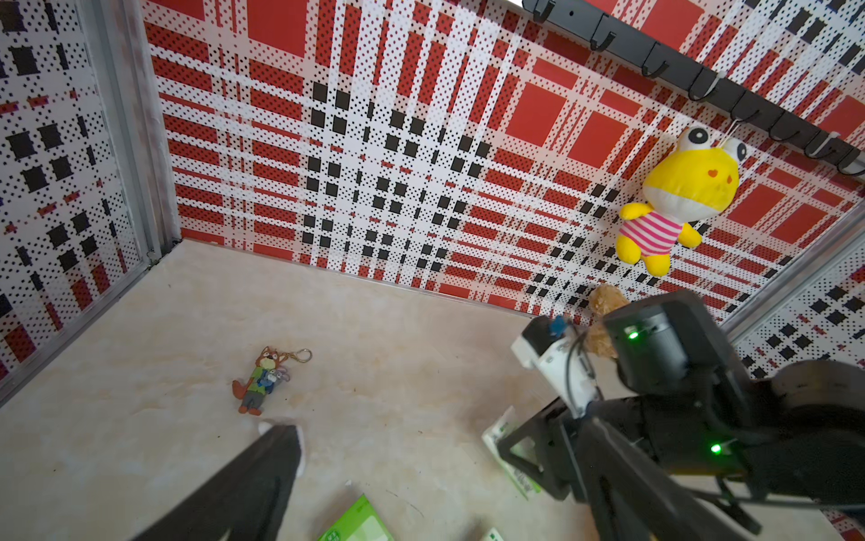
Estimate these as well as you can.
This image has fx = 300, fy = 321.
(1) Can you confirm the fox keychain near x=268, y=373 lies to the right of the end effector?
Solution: No
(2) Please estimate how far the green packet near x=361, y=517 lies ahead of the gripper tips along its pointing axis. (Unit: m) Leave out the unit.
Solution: 0.091
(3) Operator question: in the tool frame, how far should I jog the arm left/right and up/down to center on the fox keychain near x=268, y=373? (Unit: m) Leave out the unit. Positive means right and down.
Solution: (-0.201, 0.184)
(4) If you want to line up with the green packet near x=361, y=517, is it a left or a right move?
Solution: left
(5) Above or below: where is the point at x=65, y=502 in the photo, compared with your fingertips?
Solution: Below
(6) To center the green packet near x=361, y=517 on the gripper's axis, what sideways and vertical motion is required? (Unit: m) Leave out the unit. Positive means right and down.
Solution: (-0.068, 0.233)
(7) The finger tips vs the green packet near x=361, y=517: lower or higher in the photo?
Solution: Higher
